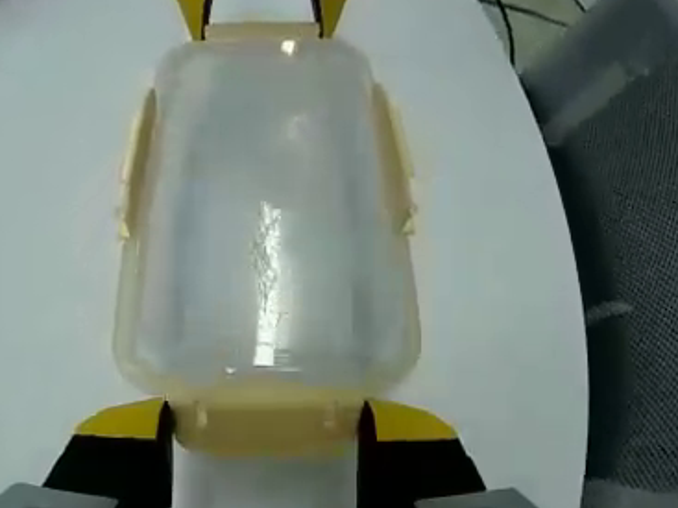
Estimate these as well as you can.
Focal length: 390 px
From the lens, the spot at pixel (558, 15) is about 1882 mm away.
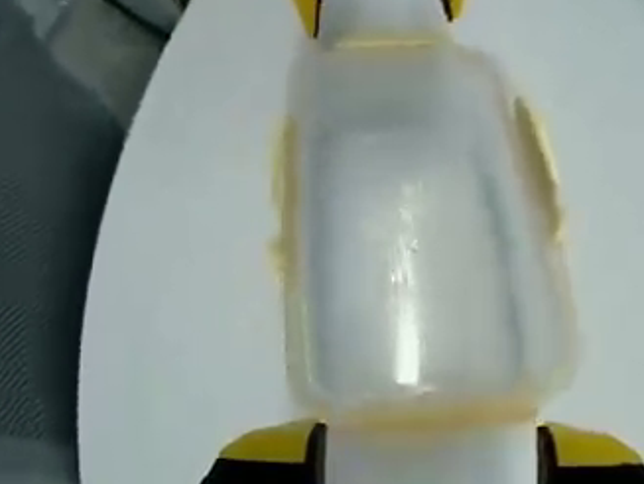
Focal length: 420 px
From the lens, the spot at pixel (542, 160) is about 232 mm away.
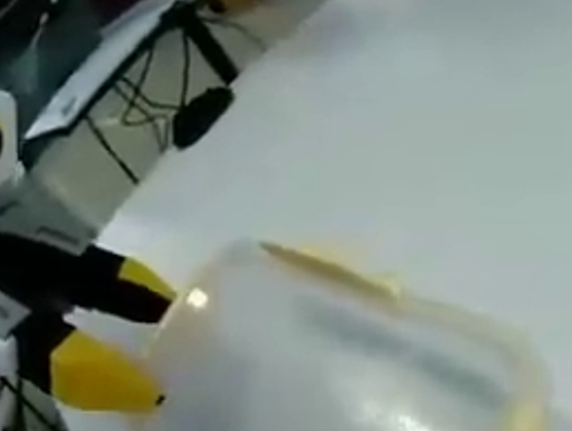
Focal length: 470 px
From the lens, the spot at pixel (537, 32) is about 349 mm away.
